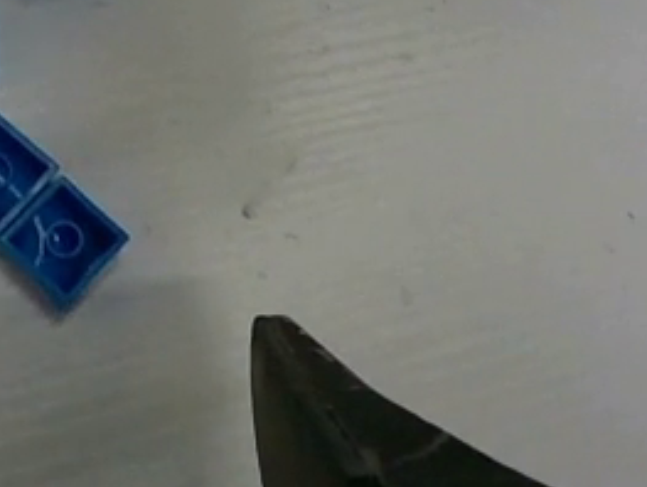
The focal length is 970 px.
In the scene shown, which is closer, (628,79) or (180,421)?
(180,421)

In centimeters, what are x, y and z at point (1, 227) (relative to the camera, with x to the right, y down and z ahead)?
(-5.3, -0.3, 15.2)

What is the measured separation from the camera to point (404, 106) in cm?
19.2

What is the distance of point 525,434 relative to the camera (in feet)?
0.616

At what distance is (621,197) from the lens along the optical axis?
205 millimetres

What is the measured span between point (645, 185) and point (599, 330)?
3.3 centimetres

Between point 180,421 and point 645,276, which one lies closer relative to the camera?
point 180,421

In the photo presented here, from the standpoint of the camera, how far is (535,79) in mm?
204

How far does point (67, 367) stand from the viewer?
0.159 metres

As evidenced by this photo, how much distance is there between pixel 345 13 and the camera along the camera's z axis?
0.191 metres

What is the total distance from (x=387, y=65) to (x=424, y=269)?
4.1 centimetres

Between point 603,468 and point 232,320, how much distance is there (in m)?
0.077

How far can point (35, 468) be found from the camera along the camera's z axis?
0.154m

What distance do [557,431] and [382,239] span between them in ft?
0.159

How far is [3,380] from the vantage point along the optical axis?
155mm

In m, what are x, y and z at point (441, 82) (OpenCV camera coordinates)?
(0.022, -0.032, 0.196)

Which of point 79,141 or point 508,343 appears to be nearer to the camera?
point 79,141

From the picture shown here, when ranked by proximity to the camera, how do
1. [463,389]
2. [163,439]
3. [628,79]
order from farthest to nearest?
[628,79] > [463,389] > [163,439]

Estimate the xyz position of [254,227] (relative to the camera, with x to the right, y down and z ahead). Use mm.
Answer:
(-13, -3, 176)

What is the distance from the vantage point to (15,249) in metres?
0.153

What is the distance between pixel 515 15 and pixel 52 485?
5.12 inches

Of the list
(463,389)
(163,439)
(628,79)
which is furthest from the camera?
(628,79)

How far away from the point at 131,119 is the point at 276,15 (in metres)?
0.036
